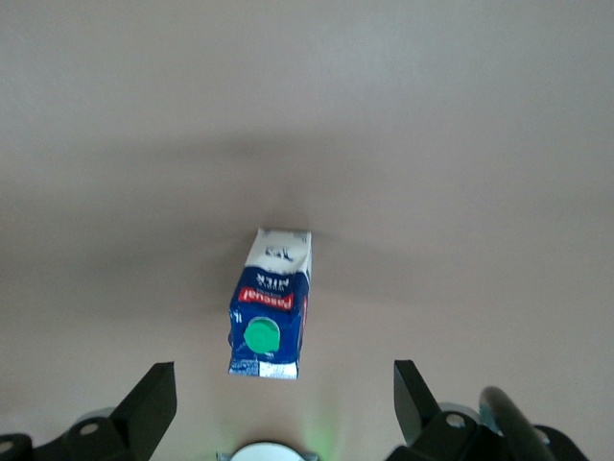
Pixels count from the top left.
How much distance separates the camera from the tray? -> not found
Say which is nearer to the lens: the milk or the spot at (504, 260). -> the milk
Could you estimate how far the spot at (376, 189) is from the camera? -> 49.8 cm
